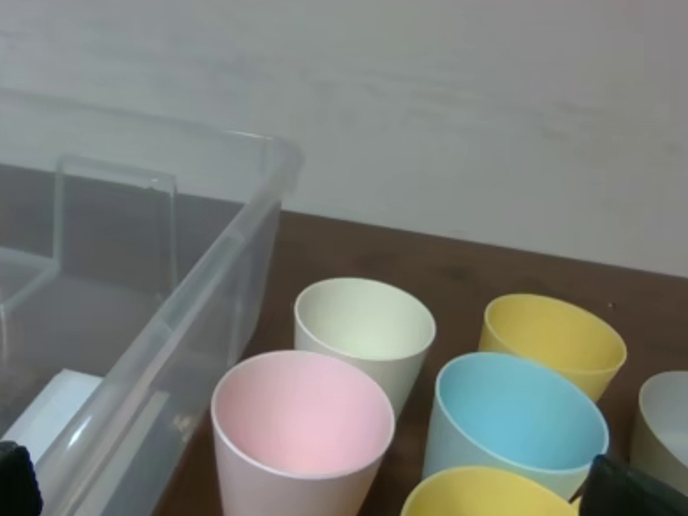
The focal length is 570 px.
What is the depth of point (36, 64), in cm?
59.3
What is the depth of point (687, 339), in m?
0.49
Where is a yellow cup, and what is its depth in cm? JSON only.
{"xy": [539, 328], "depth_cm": 35.1}
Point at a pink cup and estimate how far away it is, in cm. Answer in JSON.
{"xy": [303, 421], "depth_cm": 28.3}
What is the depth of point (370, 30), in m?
0.53
